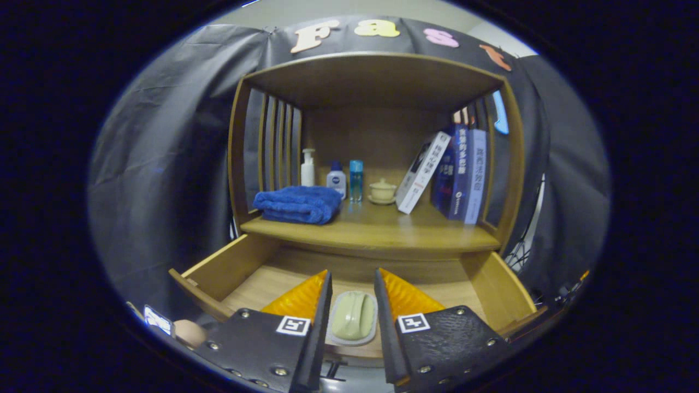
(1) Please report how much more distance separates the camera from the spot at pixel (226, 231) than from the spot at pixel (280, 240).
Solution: 17.8cm
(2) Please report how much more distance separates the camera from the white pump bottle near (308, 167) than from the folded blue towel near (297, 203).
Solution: 19.4cm
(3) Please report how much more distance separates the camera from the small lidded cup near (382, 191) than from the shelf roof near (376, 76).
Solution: 18.9cm
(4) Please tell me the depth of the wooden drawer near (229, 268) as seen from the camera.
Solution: 26.5cm
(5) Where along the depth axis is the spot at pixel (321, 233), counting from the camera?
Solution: 31.8cm
